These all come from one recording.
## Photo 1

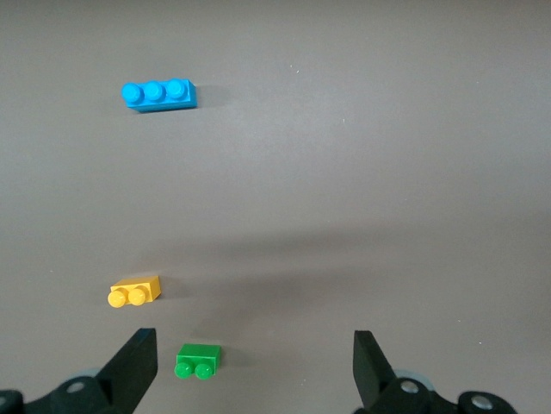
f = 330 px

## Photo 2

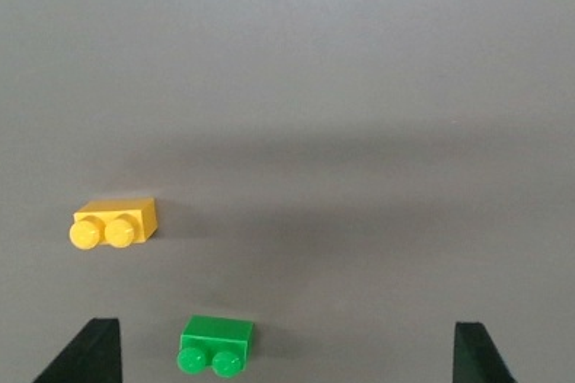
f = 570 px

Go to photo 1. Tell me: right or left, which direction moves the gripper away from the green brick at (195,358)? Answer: right
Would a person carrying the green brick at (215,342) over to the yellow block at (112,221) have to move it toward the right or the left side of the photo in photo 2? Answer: left
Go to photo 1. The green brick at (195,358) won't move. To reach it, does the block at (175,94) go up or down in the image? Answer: down
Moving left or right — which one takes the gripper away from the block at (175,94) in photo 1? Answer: right
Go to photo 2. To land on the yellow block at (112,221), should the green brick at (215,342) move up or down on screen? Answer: up
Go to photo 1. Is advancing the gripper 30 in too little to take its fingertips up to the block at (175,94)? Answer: No.
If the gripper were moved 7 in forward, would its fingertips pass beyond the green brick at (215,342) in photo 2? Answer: No.
